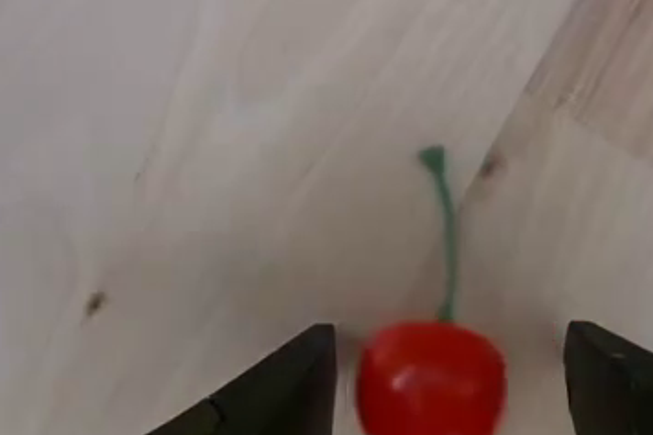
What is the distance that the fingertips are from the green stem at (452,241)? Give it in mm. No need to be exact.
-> 20 mm
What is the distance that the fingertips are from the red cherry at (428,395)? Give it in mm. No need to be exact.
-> 15 mm
